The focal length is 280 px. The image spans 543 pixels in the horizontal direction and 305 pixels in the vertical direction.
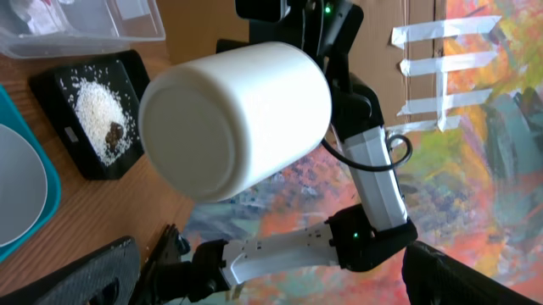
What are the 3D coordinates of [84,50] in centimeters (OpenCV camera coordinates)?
(-31.2, -17.1, 45.3)

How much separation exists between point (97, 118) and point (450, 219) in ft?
4.404

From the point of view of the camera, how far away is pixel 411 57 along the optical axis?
2.914 feet

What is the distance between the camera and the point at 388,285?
51.30 inches

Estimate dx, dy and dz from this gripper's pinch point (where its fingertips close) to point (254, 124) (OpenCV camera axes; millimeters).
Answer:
(-7, -46, 23)

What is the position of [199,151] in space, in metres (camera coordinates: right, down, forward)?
(-0.032, -0.001, 0.123)

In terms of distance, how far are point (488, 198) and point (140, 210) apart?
130.0cm

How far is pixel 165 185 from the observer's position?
66.1cm

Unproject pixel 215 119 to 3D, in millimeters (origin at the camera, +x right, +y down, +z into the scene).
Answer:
(-24, -14, 116)

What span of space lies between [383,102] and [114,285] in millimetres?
997

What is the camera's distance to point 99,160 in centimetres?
41.3

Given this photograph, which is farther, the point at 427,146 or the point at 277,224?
the point at 277,224

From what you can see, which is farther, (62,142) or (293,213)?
(293,213)

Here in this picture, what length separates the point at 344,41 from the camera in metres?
0.302

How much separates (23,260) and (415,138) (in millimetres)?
1103

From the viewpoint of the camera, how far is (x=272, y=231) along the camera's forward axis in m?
1.209

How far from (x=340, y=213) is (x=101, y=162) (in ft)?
1.285

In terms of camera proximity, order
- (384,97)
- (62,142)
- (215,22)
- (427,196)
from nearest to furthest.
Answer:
(62,142)
(215,22)
(384,97)
(427,196)

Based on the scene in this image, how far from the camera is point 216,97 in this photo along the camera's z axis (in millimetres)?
114

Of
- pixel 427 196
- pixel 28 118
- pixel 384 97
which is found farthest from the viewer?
pixel 427 196

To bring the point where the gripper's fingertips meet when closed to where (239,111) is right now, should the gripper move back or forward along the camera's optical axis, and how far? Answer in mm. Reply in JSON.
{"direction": "forward", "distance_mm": 20}

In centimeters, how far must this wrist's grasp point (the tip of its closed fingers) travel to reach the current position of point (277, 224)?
113.3

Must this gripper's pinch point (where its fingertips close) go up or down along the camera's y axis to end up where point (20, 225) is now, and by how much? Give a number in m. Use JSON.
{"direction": "down", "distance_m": 0.040}

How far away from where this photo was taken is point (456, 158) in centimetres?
106.3

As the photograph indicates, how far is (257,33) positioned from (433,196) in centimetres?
116.7

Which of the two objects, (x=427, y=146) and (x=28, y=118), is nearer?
(x=28, y=118)

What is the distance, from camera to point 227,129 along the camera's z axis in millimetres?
116
